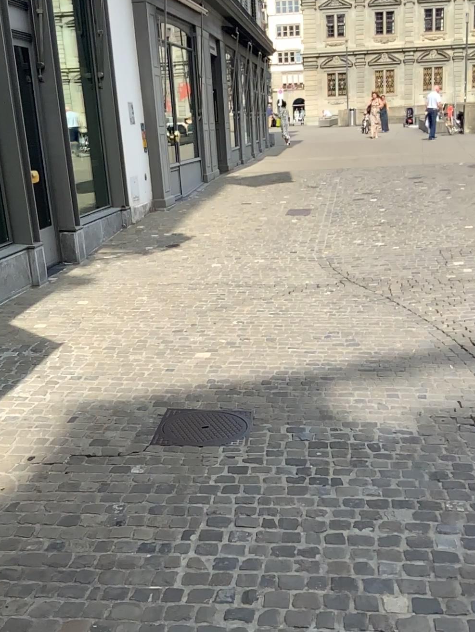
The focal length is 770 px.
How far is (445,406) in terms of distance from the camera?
4394 mm

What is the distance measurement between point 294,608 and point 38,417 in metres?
2.22

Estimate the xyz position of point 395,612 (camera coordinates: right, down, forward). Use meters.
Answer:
(0.53, 1.01, 2.53)

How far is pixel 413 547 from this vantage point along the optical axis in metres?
2.92

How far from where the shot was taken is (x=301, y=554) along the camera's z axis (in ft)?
9.56

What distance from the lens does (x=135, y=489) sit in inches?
137

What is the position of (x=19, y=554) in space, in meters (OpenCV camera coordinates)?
(-0.84, 0.93, 2.96)

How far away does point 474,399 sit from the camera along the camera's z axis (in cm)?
449

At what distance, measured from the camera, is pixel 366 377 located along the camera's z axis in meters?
4.88

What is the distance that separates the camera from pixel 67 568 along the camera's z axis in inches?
112

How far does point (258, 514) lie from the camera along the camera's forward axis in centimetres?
322

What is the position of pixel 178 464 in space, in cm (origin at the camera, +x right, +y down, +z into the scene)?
(-29, 73, 372)

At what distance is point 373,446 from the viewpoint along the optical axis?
12.7 feet
